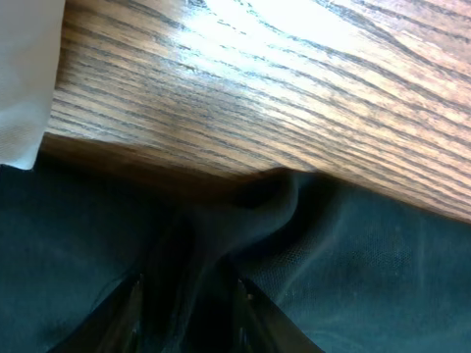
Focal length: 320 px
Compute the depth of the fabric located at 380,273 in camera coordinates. About 0.150 m from the camera.
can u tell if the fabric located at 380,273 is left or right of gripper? Right for the fabric located at 380,273.
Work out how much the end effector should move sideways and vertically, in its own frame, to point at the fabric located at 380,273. It's 0.090 m to the right and 0.035 m down.
